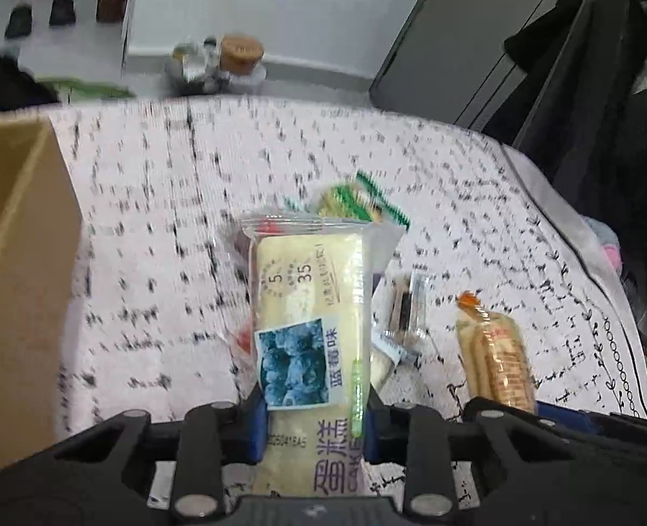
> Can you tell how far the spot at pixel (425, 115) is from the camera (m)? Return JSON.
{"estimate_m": 1.270}
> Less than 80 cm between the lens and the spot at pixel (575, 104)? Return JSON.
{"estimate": true}
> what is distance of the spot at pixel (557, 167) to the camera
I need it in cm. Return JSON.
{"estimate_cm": 42.4}
